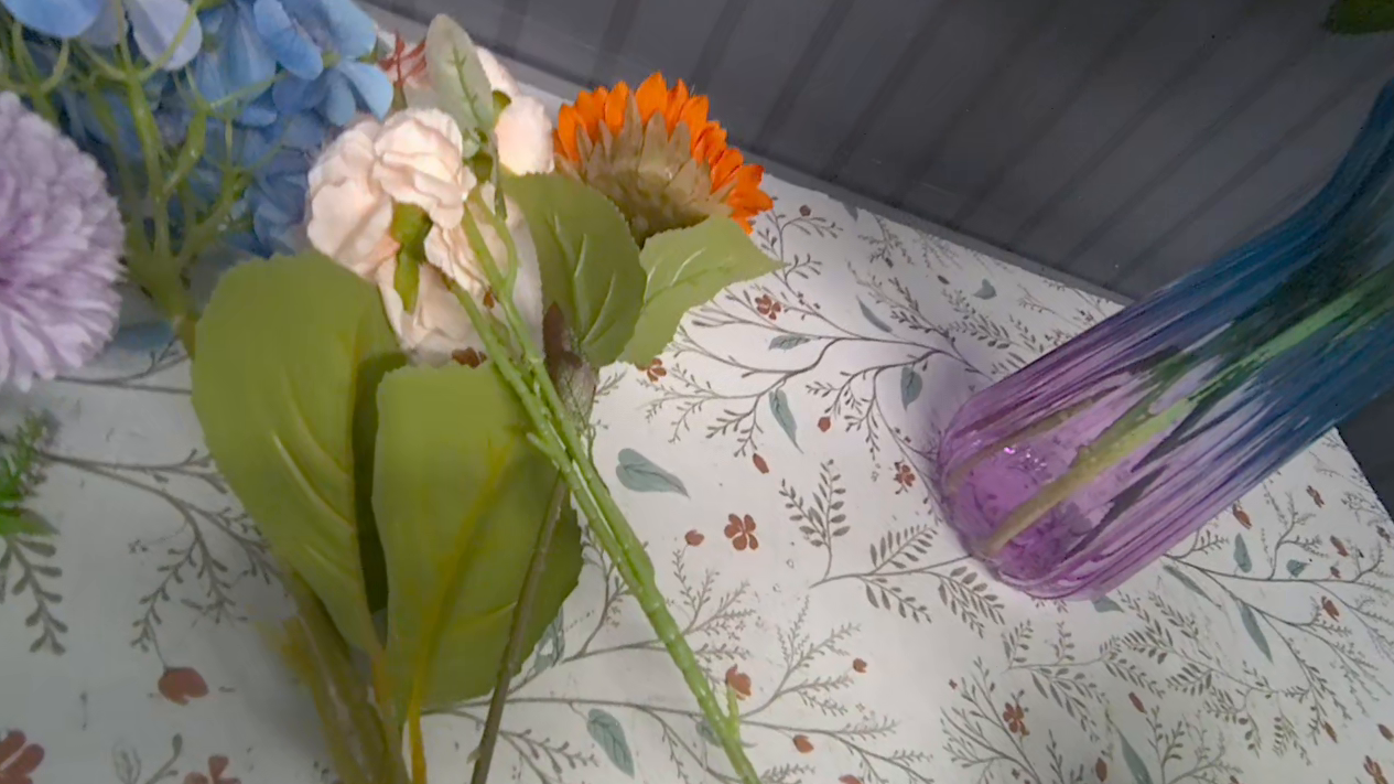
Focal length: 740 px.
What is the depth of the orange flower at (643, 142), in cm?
30.5
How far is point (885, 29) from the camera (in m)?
0.435
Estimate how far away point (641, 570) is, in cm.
23.3
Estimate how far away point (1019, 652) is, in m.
0.343
